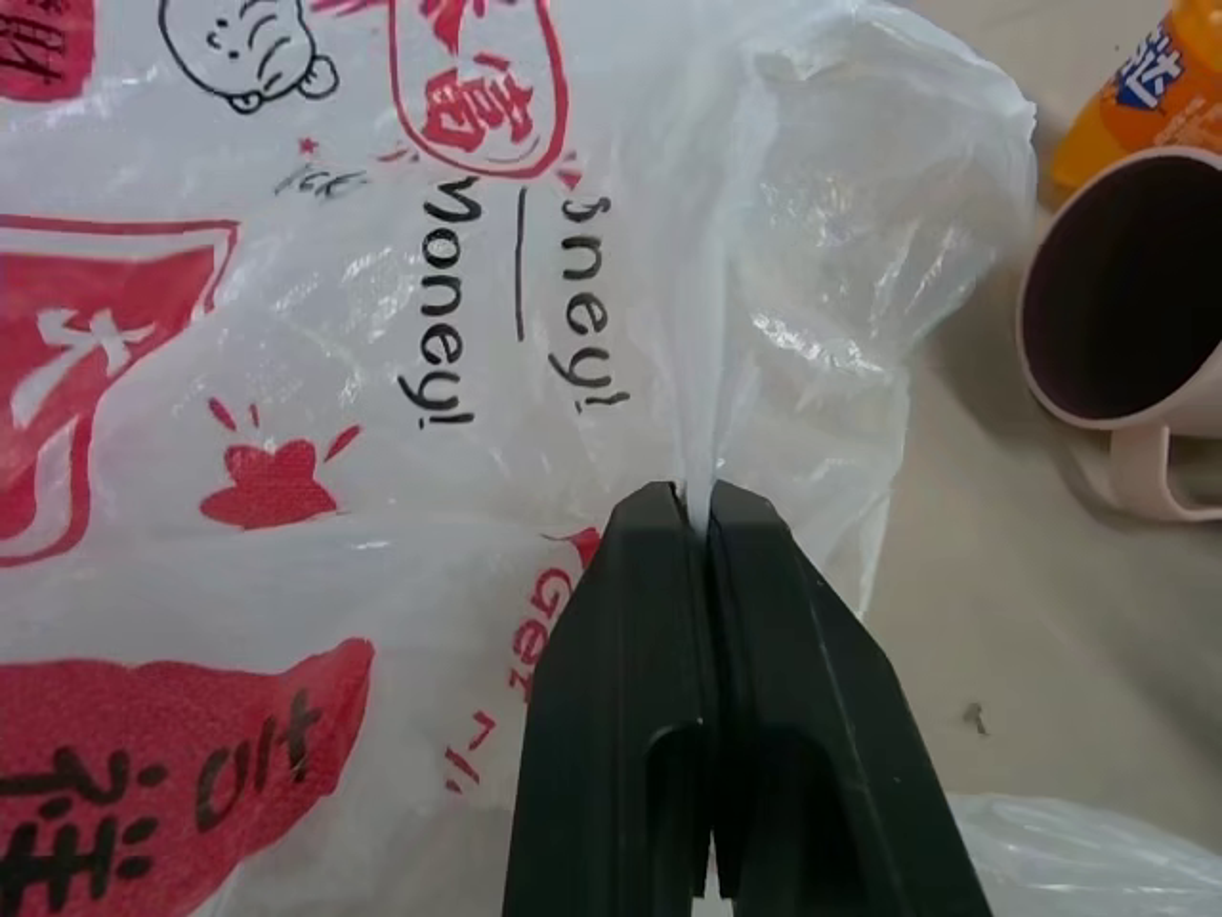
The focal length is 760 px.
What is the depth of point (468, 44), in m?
0.156
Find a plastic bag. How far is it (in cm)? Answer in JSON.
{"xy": [413, 258], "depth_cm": 13.7}
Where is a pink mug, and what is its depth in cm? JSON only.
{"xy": [1089, 272], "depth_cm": 23.1}
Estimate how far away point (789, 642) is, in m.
0.066
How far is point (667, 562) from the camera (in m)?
0.075
